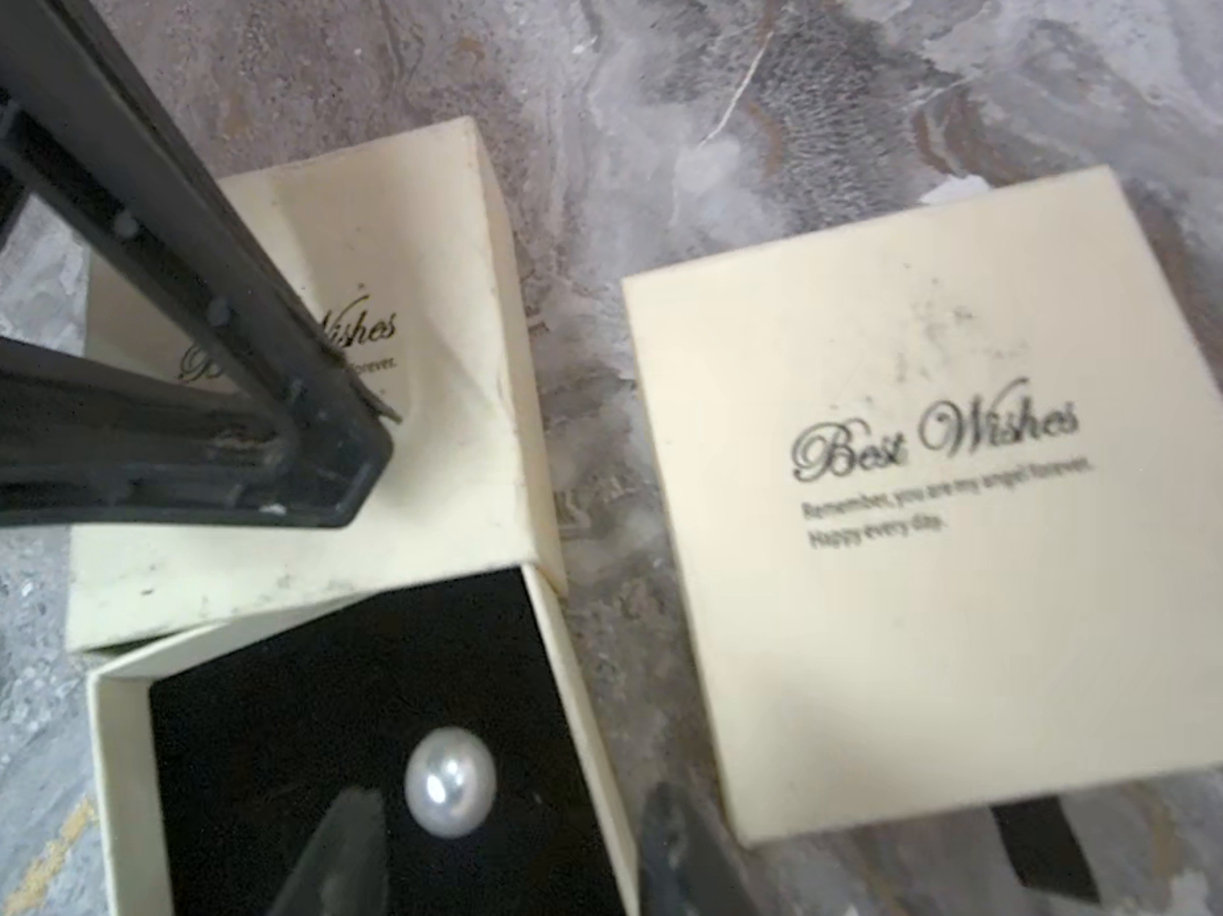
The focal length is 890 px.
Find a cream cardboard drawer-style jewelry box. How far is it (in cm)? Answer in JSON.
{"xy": [292, 648], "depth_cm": 14.9}
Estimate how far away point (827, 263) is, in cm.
14.2
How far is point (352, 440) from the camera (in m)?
0.122
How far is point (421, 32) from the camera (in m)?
0.222
